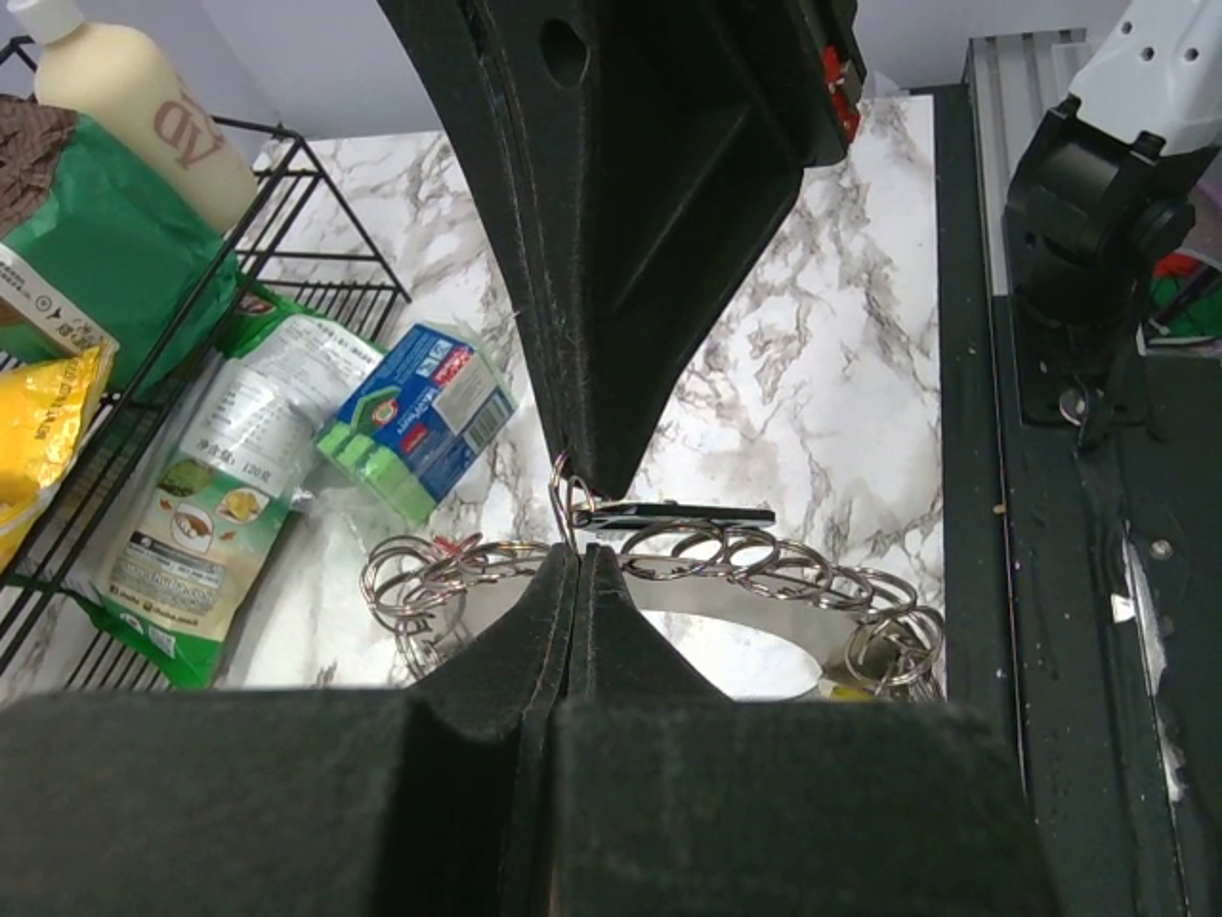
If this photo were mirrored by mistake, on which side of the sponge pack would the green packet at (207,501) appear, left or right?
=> right
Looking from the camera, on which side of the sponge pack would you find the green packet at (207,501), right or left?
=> left
